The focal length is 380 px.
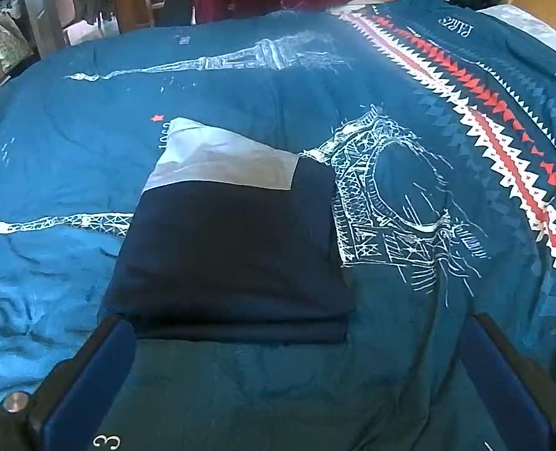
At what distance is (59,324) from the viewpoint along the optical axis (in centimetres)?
37.6

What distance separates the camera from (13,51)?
165.6 cm

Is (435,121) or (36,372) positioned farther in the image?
(435,121)

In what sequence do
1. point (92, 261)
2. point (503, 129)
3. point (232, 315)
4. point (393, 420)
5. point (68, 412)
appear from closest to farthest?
1. point (68, 412)
2. point (393, 420)
3. point (232, 315)
4. point (92, 261)
5. point (503, 129)

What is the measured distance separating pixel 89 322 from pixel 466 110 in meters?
0.69

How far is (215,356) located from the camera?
0.35 meters

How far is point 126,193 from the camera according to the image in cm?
54.7

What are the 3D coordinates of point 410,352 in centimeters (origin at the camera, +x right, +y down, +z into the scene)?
(12.7, 12.4, 33.7)

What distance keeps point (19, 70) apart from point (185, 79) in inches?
66.61

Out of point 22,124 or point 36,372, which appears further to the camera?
point 22,124

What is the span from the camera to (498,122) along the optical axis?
1.902ft

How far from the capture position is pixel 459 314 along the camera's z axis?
1.149ft

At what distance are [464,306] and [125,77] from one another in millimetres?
918

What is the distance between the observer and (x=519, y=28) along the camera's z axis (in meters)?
0.87

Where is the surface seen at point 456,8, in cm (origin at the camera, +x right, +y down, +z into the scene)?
(62.1, -76.3, 106.7)

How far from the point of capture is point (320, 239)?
43.7 cm

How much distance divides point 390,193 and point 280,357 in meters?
0.27
